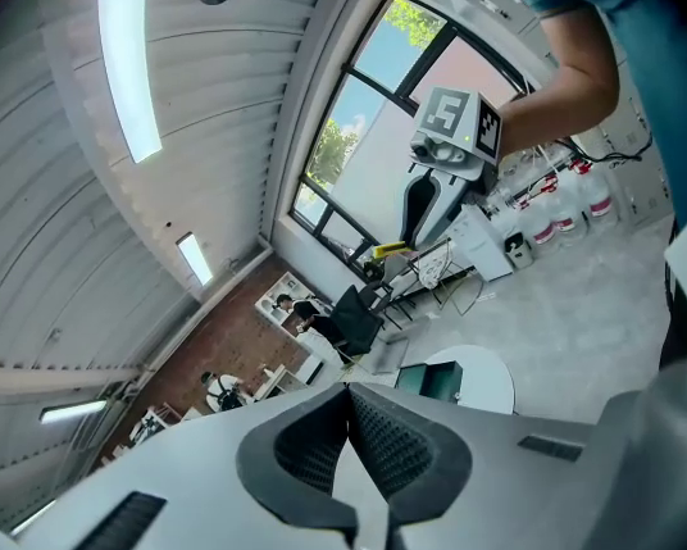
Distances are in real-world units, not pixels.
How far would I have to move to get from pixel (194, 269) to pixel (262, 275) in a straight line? approx. 2.37 m
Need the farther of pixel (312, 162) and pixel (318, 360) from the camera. pixel (318, 360)
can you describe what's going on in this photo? it's a tilted wide-angle view of a bright workspace with a curved ribbed ceiling, a brick wall and big windows. a person's arm on the right is holding a gripper device with a black and white marker on it, and another dark gripper fills the bottom of the view. a couple of people are in the background near some chairs and shelves.
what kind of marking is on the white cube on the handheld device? black and white square tag patterns
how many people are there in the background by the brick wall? two that i can see
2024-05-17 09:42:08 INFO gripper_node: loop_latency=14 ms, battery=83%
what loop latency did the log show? 14 ms
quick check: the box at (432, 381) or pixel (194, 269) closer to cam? the box at (432, 381)
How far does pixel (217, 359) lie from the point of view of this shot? approx. 3.66 m
